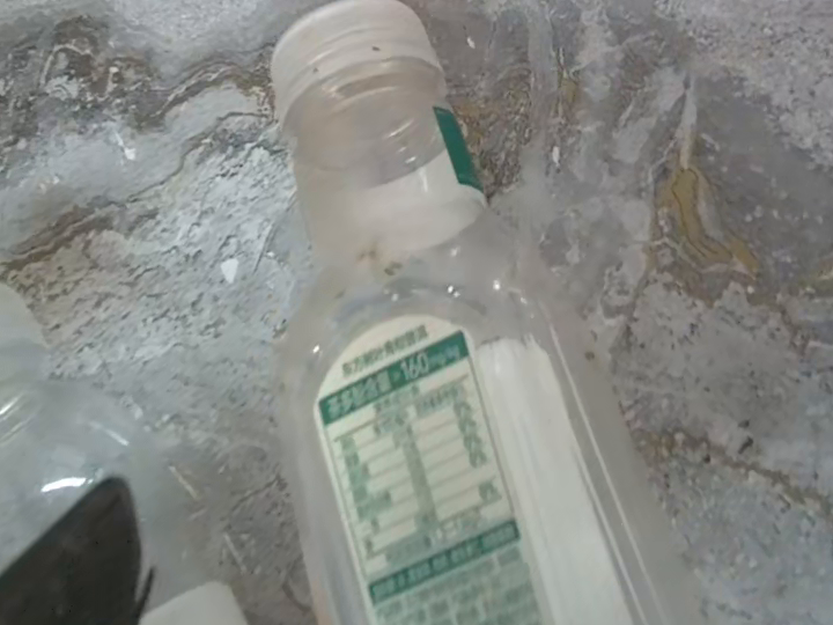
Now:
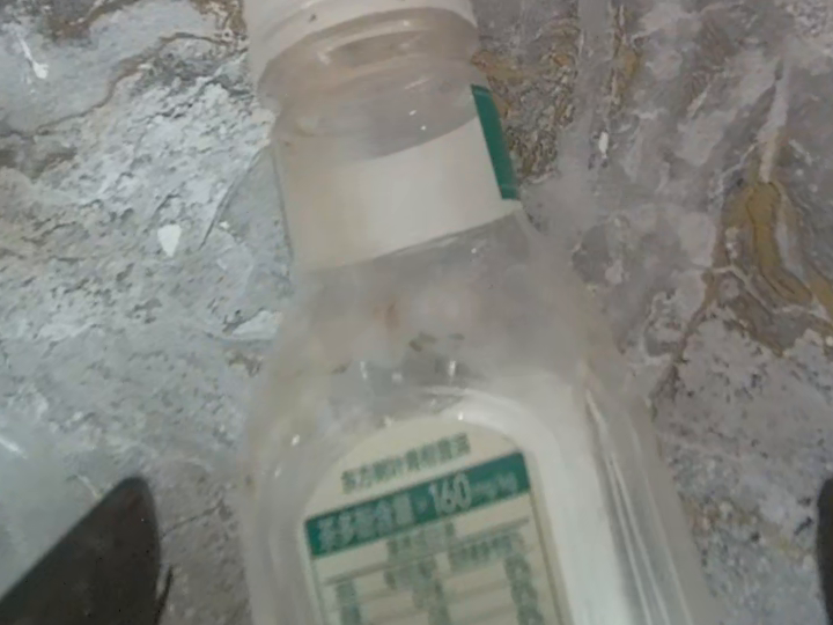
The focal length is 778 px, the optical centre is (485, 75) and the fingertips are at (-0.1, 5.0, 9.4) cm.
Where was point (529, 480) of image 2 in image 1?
[468, 349]
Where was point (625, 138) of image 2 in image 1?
[572, 148]
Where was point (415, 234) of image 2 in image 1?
[394, 210]
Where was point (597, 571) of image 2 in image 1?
[521, 409]
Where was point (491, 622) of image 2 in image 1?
[445, 447]
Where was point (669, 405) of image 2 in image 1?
[626, 357]
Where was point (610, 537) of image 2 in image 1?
[533, 388]
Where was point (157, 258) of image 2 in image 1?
[221, 286]
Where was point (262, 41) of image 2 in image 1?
[284, 97]
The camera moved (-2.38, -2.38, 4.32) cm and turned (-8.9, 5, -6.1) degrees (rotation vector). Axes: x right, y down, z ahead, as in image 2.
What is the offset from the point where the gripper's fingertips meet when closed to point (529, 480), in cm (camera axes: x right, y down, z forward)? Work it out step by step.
In image 1: (468, 349)
Lens distortion: small
Without the rotation = (468, 349) rotated by (8.9, -5, 6.1) degrees = (380, 214)
Parallax in y = 214 - 480 = -266 px
Pixels from centre = 214 - 75 = 139 px
Depth = (focal length · move down - pixels from centre · move ahead) / parallax = (778 · (-2.38) - 139 · 4.32) / (-266) = (-1851.64 - 600.48) / (-266) = -2452.12 / (-266) = 9.2 cm
Right of the camera ≈ 0.5 cm
Down from the camera ≈ 4.5 cm
From the fingertips = (right, down, depth) - fingertips = (0.5, 4.5, 9.2) - (-0.1, 5.0, 9.4) = (0.6, -0.5, -0.2) cm
Is that point where the fingertips would close? yes
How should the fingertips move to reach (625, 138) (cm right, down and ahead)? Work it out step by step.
In image 1: (572, 148)
Lens distortion: small
Without the rotation = (572, 148) rotated by (8.9, -5, 6.1) degrees = (502, 32)
Parallax in x = 502 - 625 = -123 px
Pixels from centre = 502 - 485 = 17 px
Depth = (focal length · move right - pixels from centre · move ahead) / parallax = (778 · (-2.38) - 17 · 4.32) / (-123) = (-1851.64 - 73.44) / (-123) = -1925.08 / (-123) = 15.7 cm
Right of the camera = (x - centre x) · depth / focal length = (625 - 485) · 15.7 / 778 = 2.8 cm
Down from the camera = (y - centre y) · depth / focal length = (138 - 75) · 15.7 / 778 = 1.3 cm
From the fingertips = (right, down, depth) - fingertips = (2.8, 1.3, 15.7) - (-0.1, 5.0, 9.4) = (2.9, -3.7, 6.3) cm
Is that point where the fingertips would close? no
